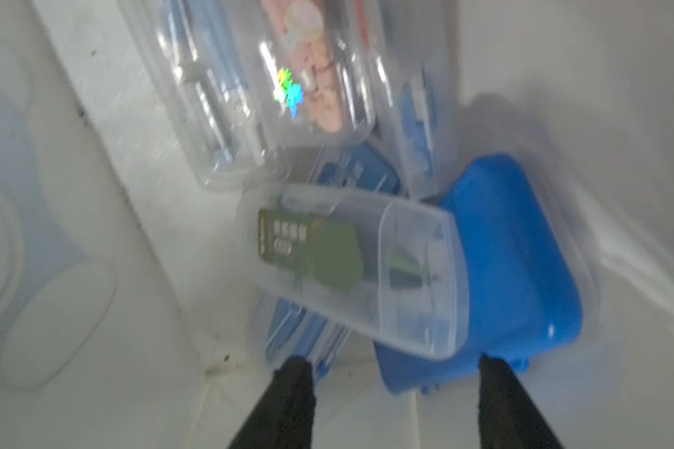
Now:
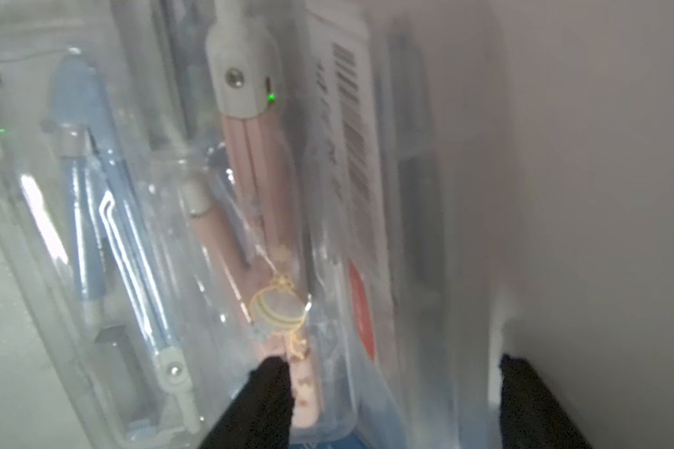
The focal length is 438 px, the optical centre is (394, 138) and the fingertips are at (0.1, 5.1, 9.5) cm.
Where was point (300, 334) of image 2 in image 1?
[322, 42]
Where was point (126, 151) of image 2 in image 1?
out of view
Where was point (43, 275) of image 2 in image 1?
[144, 22]
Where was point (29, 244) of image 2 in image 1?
out of view
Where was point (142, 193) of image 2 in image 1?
out of view
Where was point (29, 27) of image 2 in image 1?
out of view
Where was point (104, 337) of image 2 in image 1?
[191, 79]
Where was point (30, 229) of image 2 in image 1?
out of view
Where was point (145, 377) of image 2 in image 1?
[221, 112]
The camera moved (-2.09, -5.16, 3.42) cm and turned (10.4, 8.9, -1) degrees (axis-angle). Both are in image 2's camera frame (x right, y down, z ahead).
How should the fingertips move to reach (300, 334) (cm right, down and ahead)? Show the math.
In image 1: (322, 42)
Lens distortion: small, but non-square pixels can throw off triangulation
Depth by eye ~ 11.9 cm
Right of the camera ~ -2.6 cm
Down from the camera ~ 5.0 cm
Offset = (right, down, depth) - fingertips = (-2.6, 5.0, 11.9) - (0.1, 5.1, 9.5) = (-2.7, -0.1, 2.4) cm
Between the fingers? no
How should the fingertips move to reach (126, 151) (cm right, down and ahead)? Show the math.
In image 1: out of view, so can't triangulate
Depth by eye ~ 12.2 cm
Right of the camera = (x - centre x) * depth / focal length = (126 - 394) * 12.2 / 438 = -7.5 cm
Down from the camera = (y - centre y) * depth / focal length = (151 - 138) * 12.2 / 438 = 0.4 cm
Offset = (right, down, depth) - fingertips = (-7.5, 0.4, 12.2) - (0.1, 5.1, 9.5) = (-7.6, -4.7, 2.7) cm
Between the fingers? no
